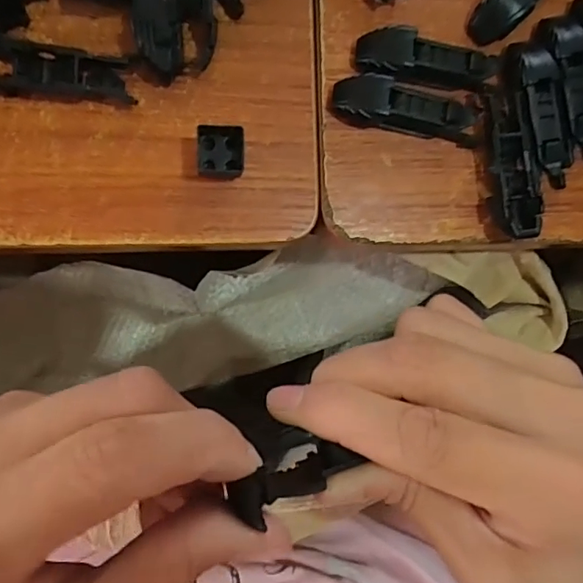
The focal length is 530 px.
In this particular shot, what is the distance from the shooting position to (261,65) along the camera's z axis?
0.24 metres

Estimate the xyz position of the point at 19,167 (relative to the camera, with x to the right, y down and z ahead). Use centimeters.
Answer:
(-11.6, -5.3, 22.7)

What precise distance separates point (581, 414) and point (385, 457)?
0.05 m

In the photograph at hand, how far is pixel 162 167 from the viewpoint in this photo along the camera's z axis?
23.6 cm

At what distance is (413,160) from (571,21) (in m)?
0.11

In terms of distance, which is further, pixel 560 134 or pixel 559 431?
pixel 560 134

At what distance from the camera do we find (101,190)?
232mm

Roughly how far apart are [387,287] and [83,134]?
0.20 metres

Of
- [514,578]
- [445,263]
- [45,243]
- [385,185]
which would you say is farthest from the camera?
[445,263]

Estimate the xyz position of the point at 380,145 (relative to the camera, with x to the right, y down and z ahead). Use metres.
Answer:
(0.042, -0.070, 0.252)

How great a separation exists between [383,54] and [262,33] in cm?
5.6

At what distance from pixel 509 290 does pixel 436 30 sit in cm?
15.7

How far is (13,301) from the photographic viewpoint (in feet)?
0.94

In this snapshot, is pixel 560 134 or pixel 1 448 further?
pixel 560 134

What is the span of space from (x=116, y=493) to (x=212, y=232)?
0.15m

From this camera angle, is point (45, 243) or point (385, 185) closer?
point (45, 243)

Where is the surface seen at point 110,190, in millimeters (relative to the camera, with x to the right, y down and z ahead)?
(-79, -44, 232)

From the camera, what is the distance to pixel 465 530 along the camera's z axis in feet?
0.47

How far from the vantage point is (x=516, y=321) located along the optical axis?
0.33 m

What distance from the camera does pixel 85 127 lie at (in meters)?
0.23

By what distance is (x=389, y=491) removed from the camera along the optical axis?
144mm

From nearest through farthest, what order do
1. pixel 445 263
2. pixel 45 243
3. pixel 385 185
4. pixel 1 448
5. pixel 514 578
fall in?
pixel 1 448, pixel 514 578, pixel 45 243, pixel 385 185, pixel 445 263

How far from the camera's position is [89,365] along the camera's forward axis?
34.2 centimetres
